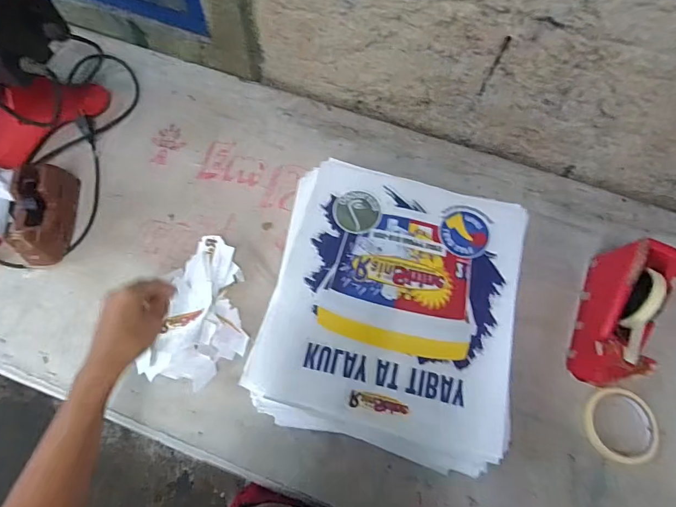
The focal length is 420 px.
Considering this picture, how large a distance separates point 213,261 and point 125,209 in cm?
19.4

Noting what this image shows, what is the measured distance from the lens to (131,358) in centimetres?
44.0

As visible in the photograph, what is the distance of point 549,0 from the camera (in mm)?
518

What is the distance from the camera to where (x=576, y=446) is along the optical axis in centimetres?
57.8

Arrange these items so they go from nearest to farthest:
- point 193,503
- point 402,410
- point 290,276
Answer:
point 402,410 < point 290,276 < point 193,503

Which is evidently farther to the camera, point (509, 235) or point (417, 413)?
point (509, 235)

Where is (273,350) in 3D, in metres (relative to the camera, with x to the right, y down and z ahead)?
(-0.090, 0.134, 0.575)

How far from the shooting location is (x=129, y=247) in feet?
2.226

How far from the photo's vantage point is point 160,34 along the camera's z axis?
78.5 centimetres

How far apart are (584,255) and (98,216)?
0.812 m

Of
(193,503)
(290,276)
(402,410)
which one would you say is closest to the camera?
(402,410)

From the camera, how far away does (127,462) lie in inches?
49.26

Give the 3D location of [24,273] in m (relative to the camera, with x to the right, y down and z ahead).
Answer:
(-0.497, 0.032, 0.647)

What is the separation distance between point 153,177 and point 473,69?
1.828 feet

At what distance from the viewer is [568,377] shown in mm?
605

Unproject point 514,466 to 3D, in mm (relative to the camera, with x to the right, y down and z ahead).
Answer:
(239, 289, 573)

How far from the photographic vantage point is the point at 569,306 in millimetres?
660

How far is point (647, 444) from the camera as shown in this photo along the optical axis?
1.907 feet

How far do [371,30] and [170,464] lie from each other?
1281 millimetres

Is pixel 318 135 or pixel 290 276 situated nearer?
pixel 290 276

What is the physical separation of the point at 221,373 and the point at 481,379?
36.2 centimetres

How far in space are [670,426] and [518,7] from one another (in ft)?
1.972

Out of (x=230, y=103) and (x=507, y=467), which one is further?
(x=230, y=103)
